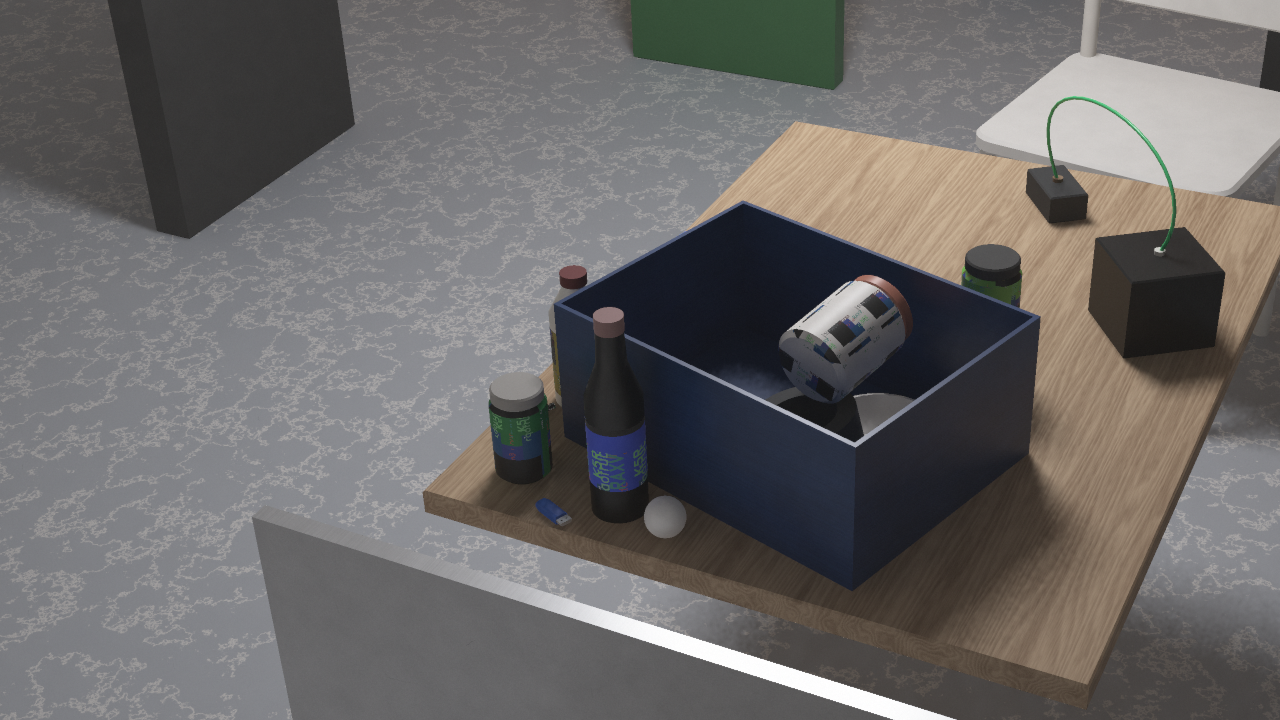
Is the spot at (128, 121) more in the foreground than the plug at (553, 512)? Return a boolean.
false
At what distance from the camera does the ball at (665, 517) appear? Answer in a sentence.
It's roughly 5.9 ft from the lens.
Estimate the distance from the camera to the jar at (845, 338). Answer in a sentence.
It's roughly 5.9 ft from the lens.
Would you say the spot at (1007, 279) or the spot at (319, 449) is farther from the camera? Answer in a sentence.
It would be the spot at (319, 449).
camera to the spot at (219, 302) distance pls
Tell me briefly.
Maybe 11.6 ft.
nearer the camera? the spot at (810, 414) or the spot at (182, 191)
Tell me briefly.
the spot at (810, 414)
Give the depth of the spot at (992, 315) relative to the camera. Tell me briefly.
Depth: 6.1 ft.
